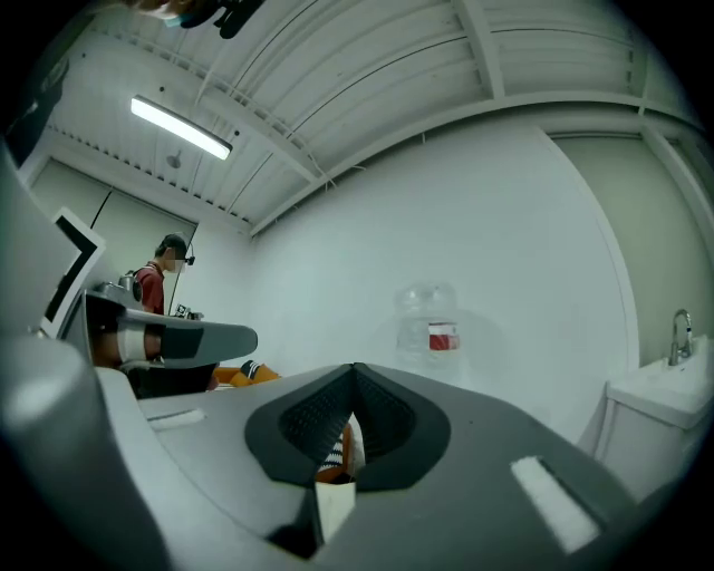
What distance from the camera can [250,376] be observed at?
1521mm

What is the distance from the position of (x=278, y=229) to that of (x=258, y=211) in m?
0.621

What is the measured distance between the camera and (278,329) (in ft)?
5.327

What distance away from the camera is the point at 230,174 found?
1.714 metres

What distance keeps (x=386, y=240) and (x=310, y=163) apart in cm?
136.2

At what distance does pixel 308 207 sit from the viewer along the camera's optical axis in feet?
6.554

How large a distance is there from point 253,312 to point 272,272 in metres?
0.632

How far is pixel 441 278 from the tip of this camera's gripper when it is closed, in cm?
89.6

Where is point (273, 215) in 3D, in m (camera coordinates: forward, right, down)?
(2.343, -1.256, -1.035)

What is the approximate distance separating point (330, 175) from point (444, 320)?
5.924 ft

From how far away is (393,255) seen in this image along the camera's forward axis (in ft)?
3.567

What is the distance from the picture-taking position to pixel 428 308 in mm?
613

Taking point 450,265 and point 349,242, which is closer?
point 450,265

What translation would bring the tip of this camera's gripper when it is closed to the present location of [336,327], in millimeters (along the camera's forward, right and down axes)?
(1091, -133, 271)

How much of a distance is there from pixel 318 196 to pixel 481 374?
2.250 meters

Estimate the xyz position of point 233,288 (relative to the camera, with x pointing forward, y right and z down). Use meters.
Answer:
(2.350, -1.947, 0.086)

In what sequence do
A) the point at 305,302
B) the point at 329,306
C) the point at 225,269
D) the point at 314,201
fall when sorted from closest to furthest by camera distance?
1. the point at 329,306
2. the point at 305,302
3. the point at 314,201
4. the point at 225,269

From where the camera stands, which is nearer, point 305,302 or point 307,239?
point 305,302

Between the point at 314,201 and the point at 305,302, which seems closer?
the point at 305,302

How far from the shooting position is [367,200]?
4.576 feet

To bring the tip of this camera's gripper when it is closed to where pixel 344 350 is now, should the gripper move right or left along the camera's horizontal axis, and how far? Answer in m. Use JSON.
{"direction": "left", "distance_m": 0.070}

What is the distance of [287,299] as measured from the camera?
167.4cm

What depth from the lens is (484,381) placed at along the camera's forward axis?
1.935 feet

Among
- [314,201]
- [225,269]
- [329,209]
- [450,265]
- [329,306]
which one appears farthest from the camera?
[225,269]

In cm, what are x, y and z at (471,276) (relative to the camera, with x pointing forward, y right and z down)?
(76.7, 59.7, -3.6)

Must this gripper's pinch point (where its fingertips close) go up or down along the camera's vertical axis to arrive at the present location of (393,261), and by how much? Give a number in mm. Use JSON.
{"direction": "up", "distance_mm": 193}

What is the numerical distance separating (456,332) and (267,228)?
309.8 centimetres
